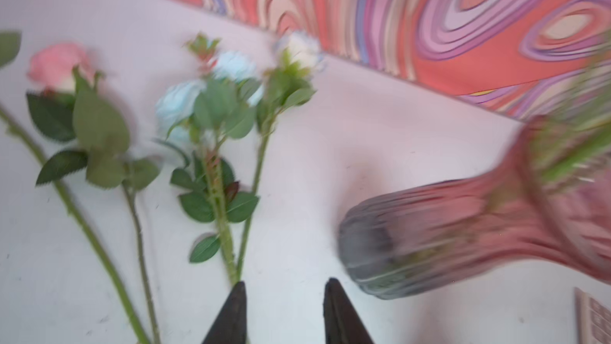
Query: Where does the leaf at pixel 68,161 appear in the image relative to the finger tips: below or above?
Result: above
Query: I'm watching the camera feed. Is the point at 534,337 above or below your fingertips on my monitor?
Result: below
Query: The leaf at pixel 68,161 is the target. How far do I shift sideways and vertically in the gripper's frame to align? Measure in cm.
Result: 19.5 centimeters to the left / 2.8 centimeters down
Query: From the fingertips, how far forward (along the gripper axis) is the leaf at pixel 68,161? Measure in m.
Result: 0.143 meters
